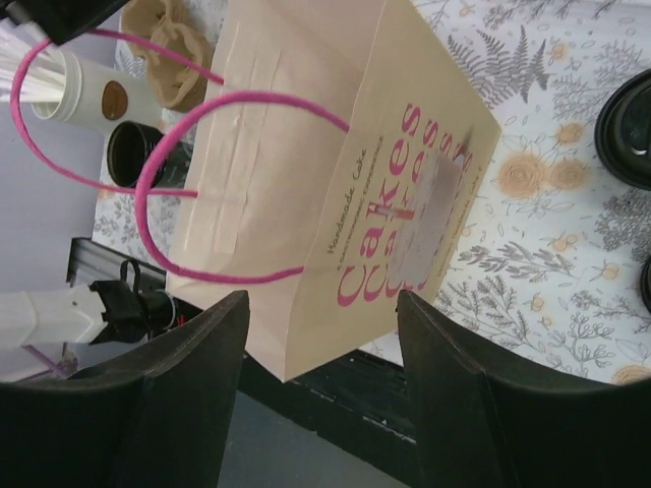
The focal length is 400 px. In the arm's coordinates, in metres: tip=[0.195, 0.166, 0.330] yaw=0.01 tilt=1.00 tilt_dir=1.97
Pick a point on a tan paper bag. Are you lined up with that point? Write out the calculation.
Tan paper bag: pixel (364, 205)
Spot straight below the gripper: (479, 270)
Offset right in the picture: about -0.019 m
Offset up in the picture: about 0.043 m
Picture right, in the arm's axes = (cos(yaw), sin(yaw)) = (cos(0.01), sin(0.01)) = (1.000, 0.010)
Picture up, in the arm's axes = (-sin(yaw), cos(yaw)) = (-0.010, 1.000)
Move = offset right * picture right + offset up * picture up = -0.019 * (1.000, 0.010) + 0.043 * (-0.010, 1.000) = (-0.019, 0.043) m
Target = tip + move = (0.195, 0.166) + (-0.019, 0.043) = (0.176, 0.209) m
Length of the move = sqrt((-0.019)^2 + 0.043^2) = 0.047 m
Lined up (within 0.02 m)? 0.047 >= 0.02, so no
